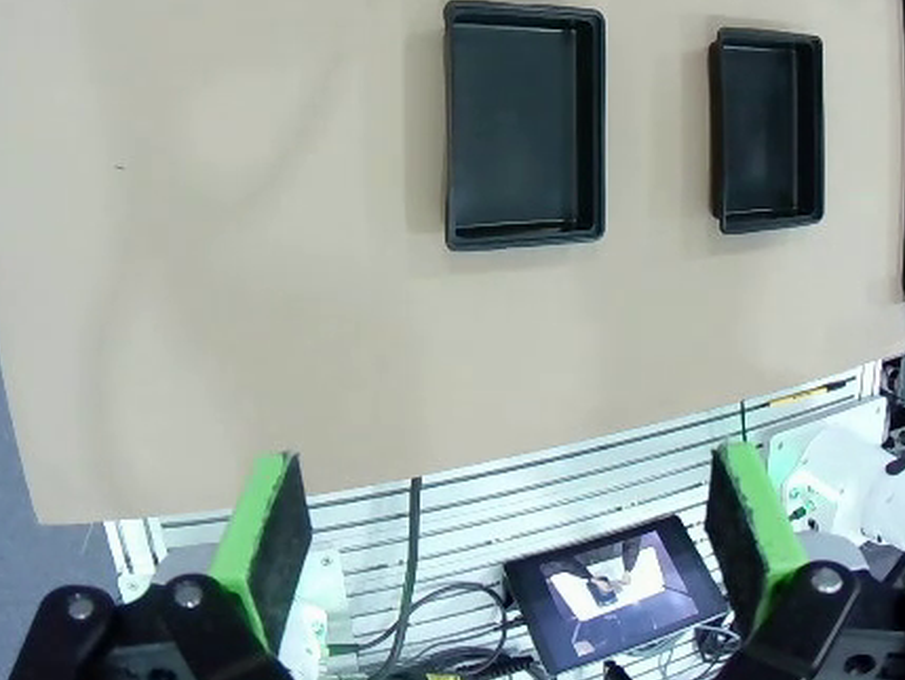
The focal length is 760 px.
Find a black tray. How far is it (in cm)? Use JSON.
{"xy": [522, 64], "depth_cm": 60.8}
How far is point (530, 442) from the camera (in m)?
0.662
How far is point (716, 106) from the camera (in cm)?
68.2
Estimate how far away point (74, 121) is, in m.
0.477
